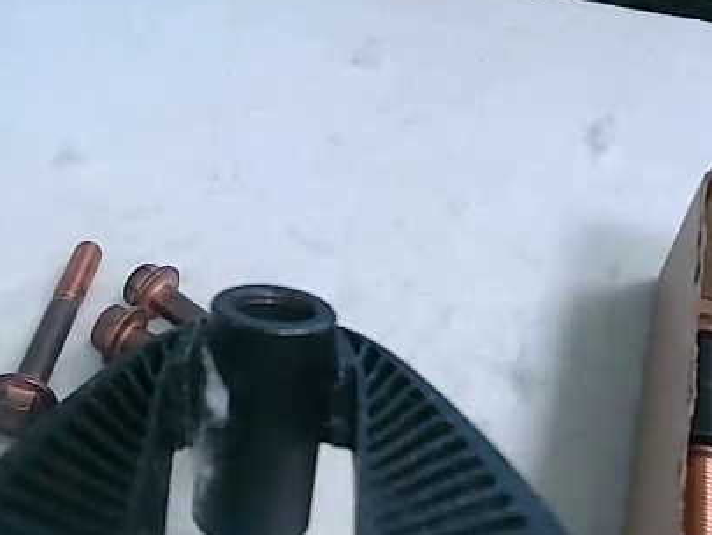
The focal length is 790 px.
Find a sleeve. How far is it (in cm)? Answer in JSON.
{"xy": [264, 409], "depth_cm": 12.5}
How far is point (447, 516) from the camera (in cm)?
9.1
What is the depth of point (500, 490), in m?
0.09
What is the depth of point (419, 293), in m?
0.27
